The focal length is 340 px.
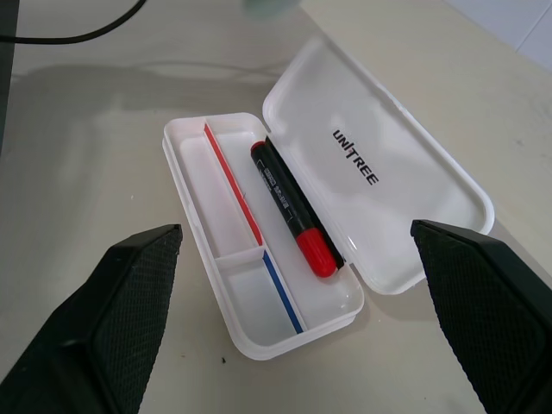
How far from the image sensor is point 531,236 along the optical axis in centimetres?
30.1

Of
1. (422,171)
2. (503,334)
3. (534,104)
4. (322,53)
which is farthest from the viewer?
(534,104)

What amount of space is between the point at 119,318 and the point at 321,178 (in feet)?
0.672

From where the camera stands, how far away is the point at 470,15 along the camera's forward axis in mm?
687

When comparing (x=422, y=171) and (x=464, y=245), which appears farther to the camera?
(x=422, y=171)

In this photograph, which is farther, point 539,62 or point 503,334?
point 539,62

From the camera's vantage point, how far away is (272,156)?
0.266 meters

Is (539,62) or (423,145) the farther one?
(539,62)

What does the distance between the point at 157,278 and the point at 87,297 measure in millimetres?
20

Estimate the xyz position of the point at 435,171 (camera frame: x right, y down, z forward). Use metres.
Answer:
(0.095, -0.021, 0.196)

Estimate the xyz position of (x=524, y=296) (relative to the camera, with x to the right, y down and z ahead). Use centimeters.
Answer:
(4.5, 1.6, 6.0)

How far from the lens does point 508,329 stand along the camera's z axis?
63mm

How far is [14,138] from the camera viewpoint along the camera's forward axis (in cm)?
25.9

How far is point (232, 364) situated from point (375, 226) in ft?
0.393

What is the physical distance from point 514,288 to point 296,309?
0.149 metres

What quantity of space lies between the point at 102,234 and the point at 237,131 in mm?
140

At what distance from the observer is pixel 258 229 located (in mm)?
230

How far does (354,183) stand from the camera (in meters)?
0.232

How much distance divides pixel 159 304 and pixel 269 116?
0.236m

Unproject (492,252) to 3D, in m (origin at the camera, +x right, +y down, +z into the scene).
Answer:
(0.046, 0.010, 0.070)

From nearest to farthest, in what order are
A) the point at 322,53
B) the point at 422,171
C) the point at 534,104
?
the point at 422,171, the point at 322,53, the point at 534,104

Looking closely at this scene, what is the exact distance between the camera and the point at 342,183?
0.784ft

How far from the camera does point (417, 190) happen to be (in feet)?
0.663
